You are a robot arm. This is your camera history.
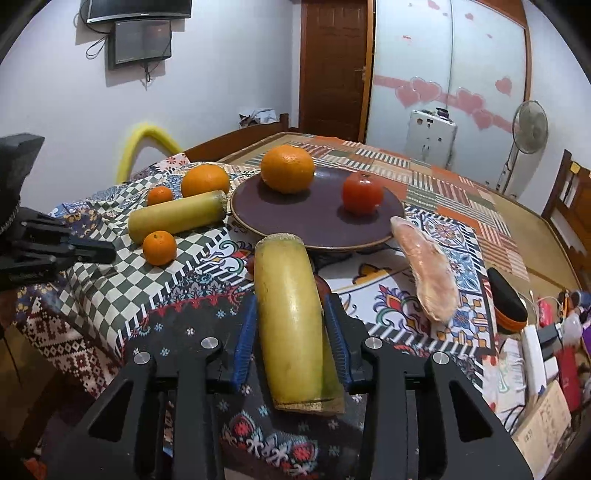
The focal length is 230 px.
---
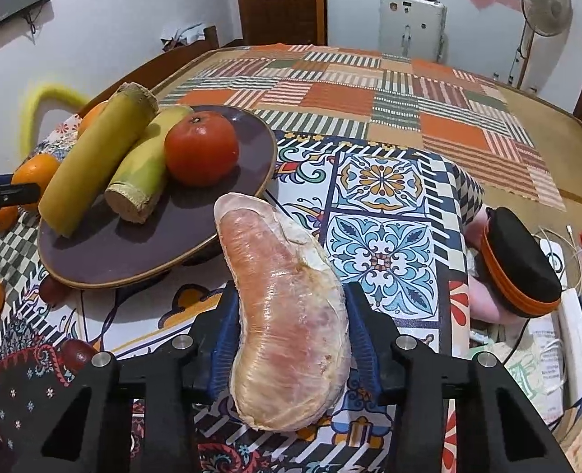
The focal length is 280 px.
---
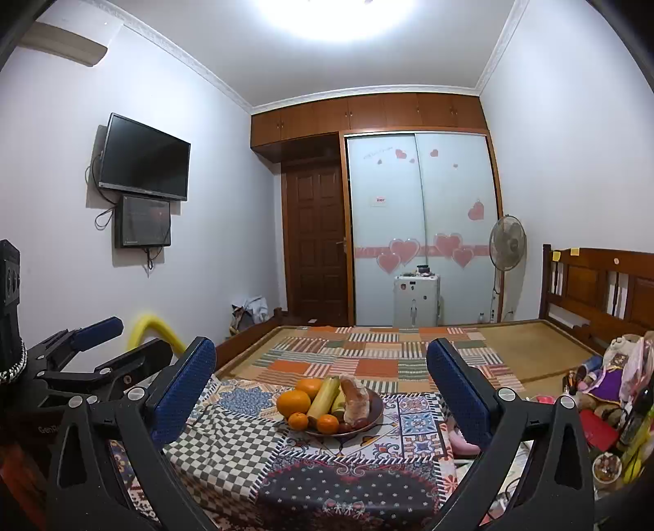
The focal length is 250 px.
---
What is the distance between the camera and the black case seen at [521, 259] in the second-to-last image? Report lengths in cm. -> 22.2
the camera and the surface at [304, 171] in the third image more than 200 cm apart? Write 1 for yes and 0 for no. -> 1
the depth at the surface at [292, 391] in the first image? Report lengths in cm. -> 9.1
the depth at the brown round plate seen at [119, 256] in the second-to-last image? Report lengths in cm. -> 14.1
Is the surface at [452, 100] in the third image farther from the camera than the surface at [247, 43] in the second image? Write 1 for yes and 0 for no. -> 0
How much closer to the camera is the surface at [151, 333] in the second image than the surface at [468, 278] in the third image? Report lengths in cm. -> 194.1
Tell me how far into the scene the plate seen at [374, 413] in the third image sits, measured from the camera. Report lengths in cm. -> 41.5
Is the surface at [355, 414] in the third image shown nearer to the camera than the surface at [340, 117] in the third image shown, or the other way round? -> surface at [355, 414] in the third image shown
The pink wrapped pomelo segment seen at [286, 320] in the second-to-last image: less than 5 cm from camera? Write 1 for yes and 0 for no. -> 0
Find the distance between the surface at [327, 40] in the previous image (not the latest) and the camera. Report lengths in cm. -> 161.9
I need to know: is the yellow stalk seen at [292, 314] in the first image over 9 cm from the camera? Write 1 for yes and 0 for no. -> 1
